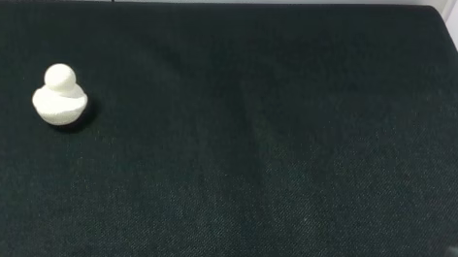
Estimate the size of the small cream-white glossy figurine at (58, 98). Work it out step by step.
Physical span ≈ 4.7 cm
Edge pixels: (45, 73), (71, 122)
Apparent span = √((71 − 45)² + (122 − 73)²) = 55 px
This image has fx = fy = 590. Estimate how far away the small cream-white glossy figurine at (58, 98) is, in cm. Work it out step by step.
Distance = focal length × physical span ÷ apparent span = 590 × 4.7 ÷ 55 = 50.4 cm
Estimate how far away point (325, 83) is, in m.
0.581
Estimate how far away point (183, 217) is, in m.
0.461
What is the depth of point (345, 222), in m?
0.469
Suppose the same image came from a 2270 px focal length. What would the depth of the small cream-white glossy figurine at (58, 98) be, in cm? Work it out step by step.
Distance = focal length × physical span ÷ apparent span = 2270 × 4.7 ÷ 55 = 194.0 cm
